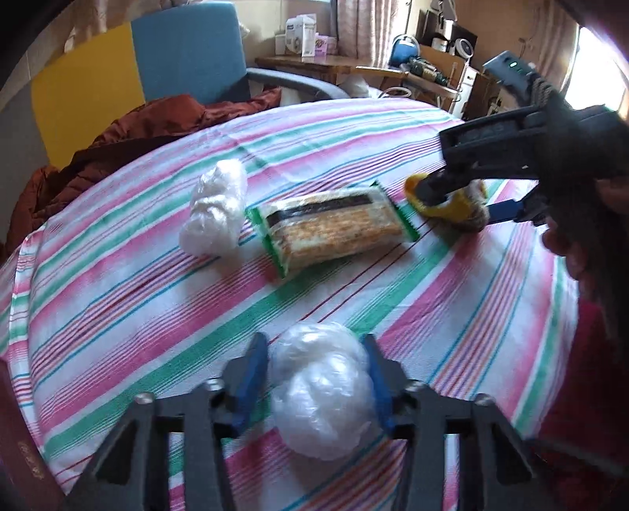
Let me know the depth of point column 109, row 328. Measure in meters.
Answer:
approximately 0.119 m
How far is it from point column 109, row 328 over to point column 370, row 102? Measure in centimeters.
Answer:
approximately 54.0 cm
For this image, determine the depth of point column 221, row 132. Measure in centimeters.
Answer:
approximately 26.9 cm
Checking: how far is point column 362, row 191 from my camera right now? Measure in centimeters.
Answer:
approximately 17.2 cm
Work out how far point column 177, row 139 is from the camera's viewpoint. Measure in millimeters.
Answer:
approximately 290 mm
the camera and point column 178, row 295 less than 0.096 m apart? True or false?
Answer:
false
